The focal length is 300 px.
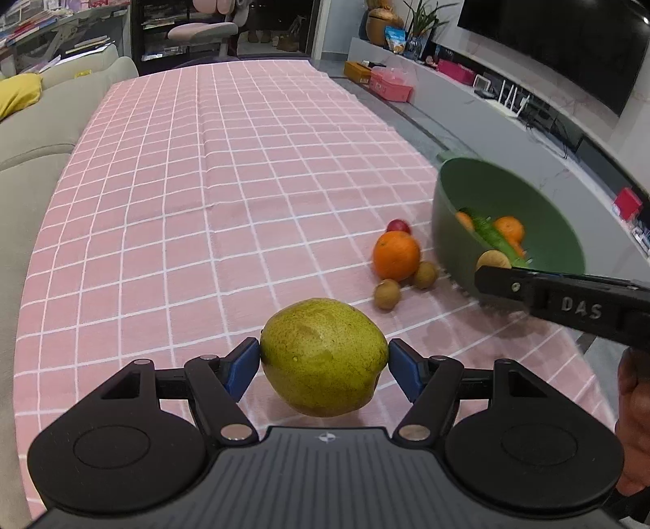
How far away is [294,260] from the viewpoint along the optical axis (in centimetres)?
28.7

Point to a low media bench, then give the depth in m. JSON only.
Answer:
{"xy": [467, 107], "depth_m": 1.472}

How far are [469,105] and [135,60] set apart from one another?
2.556m

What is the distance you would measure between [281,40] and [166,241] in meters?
3.510

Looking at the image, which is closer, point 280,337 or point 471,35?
point 280,337

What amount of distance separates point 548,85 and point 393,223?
5.684ft

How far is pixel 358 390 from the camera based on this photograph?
127 millimetres

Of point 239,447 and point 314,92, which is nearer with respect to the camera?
point 239,447

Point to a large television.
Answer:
[569,45]

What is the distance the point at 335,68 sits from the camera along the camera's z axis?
2260mm

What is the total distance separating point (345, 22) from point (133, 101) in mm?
2686

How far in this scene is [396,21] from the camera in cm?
178.8

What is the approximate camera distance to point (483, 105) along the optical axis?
1366mm

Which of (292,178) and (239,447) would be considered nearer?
(239,447)

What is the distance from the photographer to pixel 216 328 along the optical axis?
22.9cm

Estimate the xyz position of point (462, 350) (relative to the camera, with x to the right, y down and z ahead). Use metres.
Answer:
(0.124, 0.073, 0.251)

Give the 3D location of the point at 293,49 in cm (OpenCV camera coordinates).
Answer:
(-37.4, -239.9, 263.8)

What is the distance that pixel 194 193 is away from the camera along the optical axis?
1.061ft

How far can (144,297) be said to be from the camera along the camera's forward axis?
0.763ft
